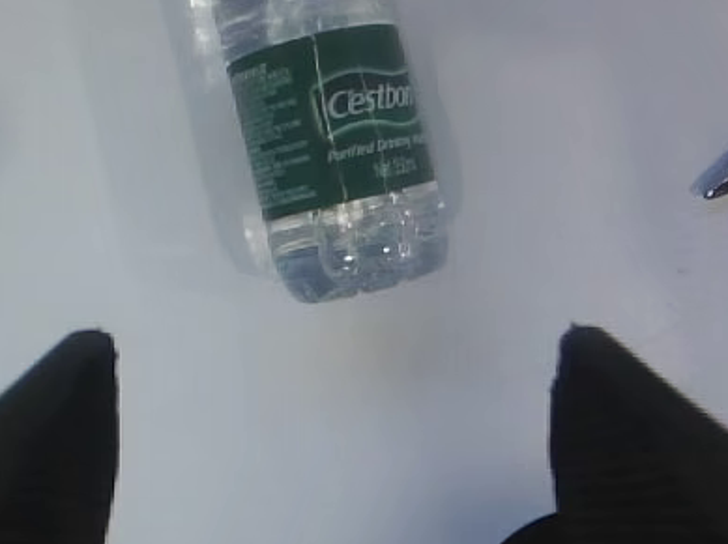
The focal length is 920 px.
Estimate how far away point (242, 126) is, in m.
0.304
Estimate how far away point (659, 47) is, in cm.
35.3
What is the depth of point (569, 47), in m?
0.350
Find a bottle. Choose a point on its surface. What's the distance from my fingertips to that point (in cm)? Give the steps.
Where the fingertips would meet: at (336, 395), depth: about 12.0 cm
Bottle: at (352, 210), depth: about 28.2 cm
Ahead = object depth - fingertip depth = 28.2 - 12.0 = 16.2 cm
Right of the fingertips: about 0.8 cm
Down from the fingertips: about -1.4 cm
Straight-line distance = sqrt(ahead^2 + right^2 + down^2) = sqrt(16.2^2 + 0.8^2 + (-1.4)^2) = 16.3 cm
